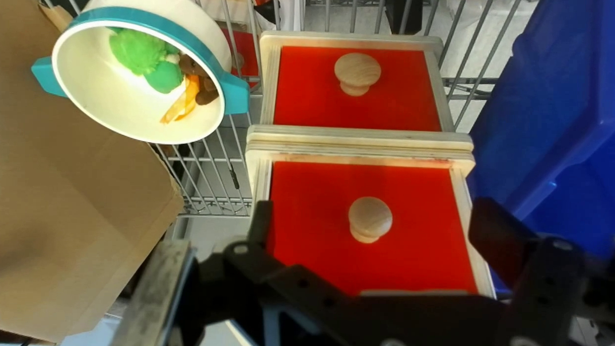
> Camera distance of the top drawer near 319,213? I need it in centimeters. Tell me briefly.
Relative to the camera, the top drawer near 319,213 sits at a depth of 21.1 centimeters.
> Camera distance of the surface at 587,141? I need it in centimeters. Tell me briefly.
Relative to the camera, the surface at 587,141 sits at a depth of 18.6 centimeters.
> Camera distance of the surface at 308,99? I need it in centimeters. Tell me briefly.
Relative to the camera, the surface at 308,99 sits at a depth of 25.6 centimeters.
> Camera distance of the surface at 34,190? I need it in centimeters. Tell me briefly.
Relative to the camera, the surface at 34,190 sits at a depth of 31.8 centimeters.
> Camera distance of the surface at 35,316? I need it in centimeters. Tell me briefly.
Relative to the camera, the surface at 35,316 sits at a depth of 36.2 centimeters.
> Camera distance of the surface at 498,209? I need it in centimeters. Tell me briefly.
Relative to the camera, the surface at 498,209 sits at a depth of 14.2 centimeters.
